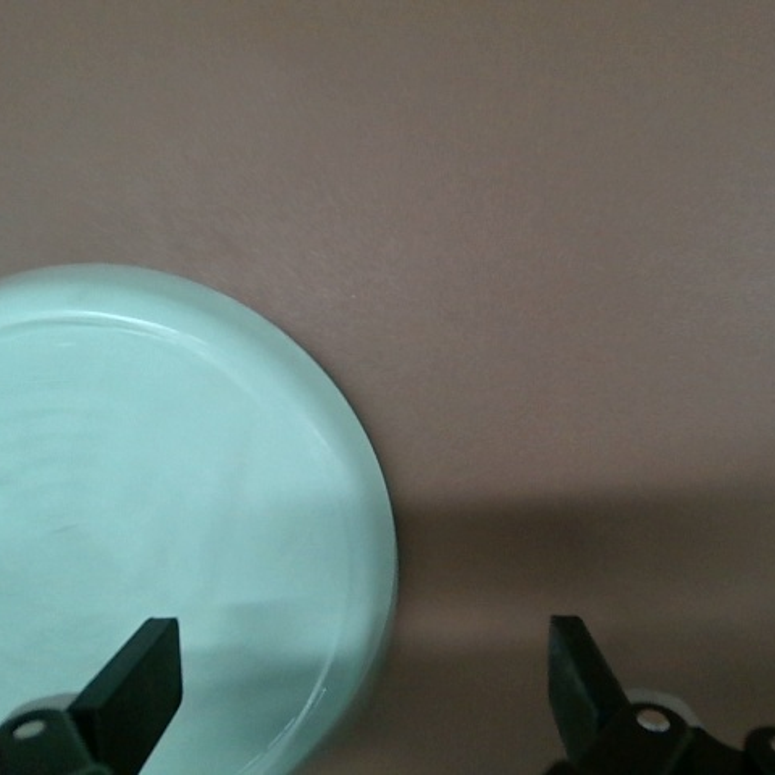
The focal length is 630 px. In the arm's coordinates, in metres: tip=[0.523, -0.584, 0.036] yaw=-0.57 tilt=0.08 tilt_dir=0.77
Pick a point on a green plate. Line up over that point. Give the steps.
Green plate: pixel (108, 501)
Where the gripper would land: (368, 597)
Error right in the image ≈ -0.082 m
Error up in the image ≈ 0.029 m
Image right, in the arm's axes = (cos(yaw), sin(yaw)) = (cos(-0.57), sin(-0.57)) = (0.842, -0.540)
Image up, in the arm's axes = (-sin(yaw), cos(yaw)) = (0.540, 0.842)
Move = error right × image right + error up × image up = -0.082 × (0.842, -0.540) + 0.029 × (0.540, 0.842) = (-0.053, 0.069) m
New position = tip + move = (0.523, -0.584) + (-0.053, 0.069) = (0.470, -0.515) m
Distance to move = √((-0.053)² + 0.069²) = 0.087 m
Lined up already (within 0.02 m)? 0.087 ≥ 0.02, so no
